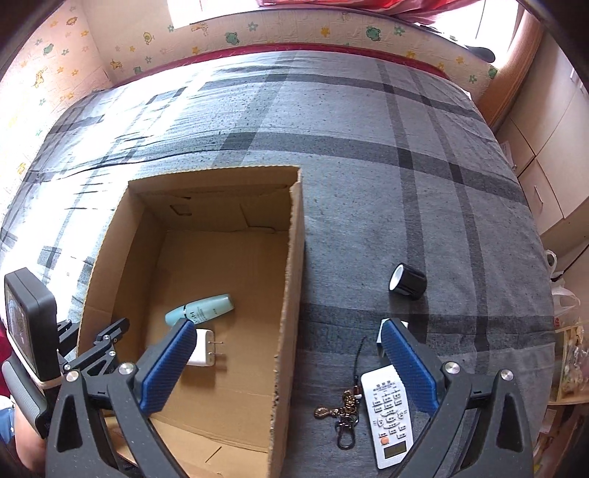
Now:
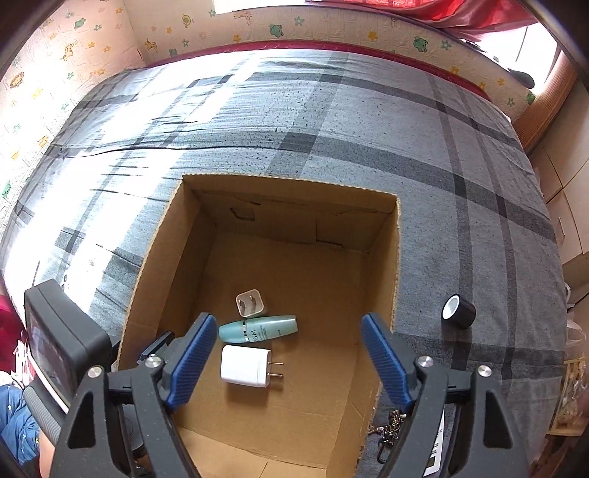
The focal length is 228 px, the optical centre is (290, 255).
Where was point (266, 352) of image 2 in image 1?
[204, 331]
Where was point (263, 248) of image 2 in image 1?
[203, 239]
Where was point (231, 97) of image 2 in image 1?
[184, 108]
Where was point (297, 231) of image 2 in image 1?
[228, 218]
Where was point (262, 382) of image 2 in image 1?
[204, 361]
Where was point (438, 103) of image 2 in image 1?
[386, 85]
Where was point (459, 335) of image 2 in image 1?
[413, 307]
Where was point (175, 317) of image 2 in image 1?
[129, 307]
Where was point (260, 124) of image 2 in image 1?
[206, 130]
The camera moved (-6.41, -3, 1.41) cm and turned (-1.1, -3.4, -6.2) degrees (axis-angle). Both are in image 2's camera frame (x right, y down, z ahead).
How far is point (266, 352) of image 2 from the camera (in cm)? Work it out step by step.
In image 1: (204, 331)
Lens distortion: too large to triangulate
Depth by eye ≈ 21.8 cm
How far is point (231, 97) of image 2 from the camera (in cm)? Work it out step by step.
In image 1: (184, 108)
Lens distortion: too large to triangulate
Depth by eye ≈ 45.7 cm
